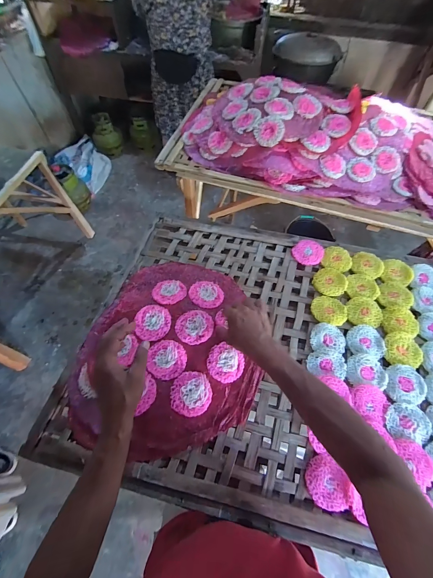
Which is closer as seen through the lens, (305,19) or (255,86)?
(255,86)

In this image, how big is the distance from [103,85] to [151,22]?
0.812 metres

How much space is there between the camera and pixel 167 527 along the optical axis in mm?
531

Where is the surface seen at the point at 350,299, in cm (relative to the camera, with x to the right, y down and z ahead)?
(31.9, 2.5, 62.8)

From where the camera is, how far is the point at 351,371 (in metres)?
0.542

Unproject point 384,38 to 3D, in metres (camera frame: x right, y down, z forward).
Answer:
(1.158, -1.728, 1.804)

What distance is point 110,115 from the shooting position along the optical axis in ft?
6.979

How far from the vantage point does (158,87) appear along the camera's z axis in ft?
5.423

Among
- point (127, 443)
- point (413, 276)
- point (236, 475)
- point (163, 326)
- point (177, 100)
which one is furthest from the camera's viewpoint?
point (177, 100)

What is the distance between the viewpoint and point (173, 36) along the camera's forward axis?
139.5 centimetres

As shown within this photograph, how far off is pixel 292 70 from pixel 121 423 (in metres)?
2.222

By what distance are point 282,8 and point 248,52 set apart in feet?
2.151

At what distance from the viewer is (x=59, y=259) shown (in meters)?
1.789

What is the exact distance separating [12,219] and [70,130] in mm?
945

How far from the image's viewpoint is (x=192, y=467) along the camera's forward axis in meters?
0.471

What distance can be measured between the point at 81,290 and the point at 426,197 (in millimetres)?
1646

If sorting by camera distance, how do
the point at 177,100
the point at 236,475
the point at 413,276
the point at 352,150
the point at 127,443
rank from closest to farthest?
the point at 127,443
the point at 236,475
the point at 413,276
the point at 352,150
the point at 177,100

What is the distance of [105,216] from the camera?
1.960m

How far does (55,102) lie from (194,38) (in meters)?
1.355

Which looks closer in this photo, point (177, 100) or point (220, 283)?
point (220, 283)

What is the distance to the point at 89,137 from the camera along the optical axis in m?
2.238

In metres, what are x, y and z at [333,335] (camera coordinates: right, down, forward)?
(0.258, 0.101, 0.580)

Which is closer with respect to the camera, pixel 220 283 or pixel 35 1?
pixel 220 283
